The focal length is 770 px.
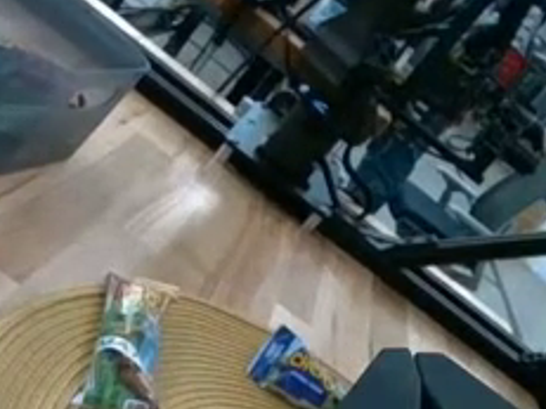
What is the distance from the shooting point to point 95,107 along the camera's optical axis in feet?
1.617

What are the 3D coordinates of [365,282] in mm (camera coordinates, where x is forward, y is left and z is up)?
(690, -85, -71)

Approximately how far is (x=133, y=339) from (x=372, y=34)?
0.421m

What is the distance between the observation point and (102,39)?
1.910 feet

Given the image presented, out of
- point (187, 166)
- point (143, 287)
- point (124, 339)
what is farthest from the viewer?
point (187, 166)

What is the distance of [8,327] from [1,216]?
0.279 ft

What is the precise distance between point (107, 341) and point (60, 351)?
0.025m

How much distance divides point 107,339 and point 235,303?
0.164 m

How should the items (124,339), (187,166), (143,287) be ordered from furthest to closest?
(187,166), (143,287), (124,339)

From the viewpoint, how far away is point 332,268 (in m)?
0.664

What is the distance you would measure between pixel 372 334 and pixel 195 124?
0.832 feet

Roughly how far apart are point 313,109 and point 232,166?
0.298ft

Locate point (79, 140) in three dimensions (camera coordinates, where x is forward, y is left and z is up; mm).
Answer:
(509, 122, 40)

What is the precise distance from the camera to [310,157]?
71.6 cm

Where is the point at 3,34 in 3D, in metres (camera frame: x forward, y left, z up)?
(0.586, 0.193, 0.122)

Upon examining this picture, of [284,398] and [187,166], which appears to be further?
[187,166]

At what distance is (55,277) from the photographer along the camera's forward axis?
1.310ft

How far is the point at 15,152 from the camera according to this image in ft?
1.456

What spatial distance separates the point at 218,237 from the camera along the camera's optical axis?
567 mm

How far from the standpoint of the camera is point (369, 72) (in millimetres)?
697

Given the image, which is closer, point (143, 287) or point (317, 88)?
point (143, 287)

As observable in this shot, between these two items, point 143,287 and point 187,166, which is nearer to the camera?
point 143,287

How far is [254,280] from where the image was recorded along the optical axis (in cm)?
54.7
